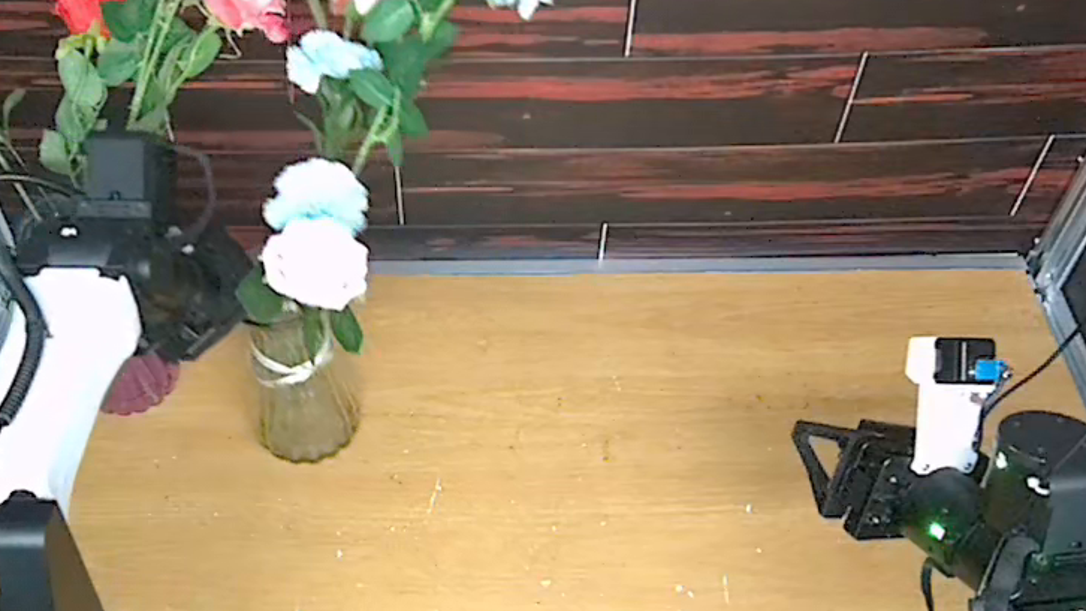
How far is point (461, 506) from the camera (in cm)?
103.8
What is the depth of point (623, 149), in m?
1.088
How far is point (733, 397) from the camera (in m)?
1.112
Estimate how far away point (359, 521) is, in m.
1.022
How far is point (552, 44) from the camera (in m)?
1.016
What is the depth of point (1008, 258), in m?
1.249
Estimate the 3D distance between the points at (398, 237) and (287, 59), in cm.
39.3
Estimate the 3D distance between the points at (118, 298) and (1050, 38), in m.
0.889
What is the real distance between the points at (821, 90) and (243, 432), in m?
0.655
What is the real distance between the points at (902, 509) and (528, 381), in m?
0.464
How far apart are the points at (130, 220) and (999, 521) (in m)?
0.575
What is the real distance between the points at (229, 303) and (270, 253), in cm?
17.7
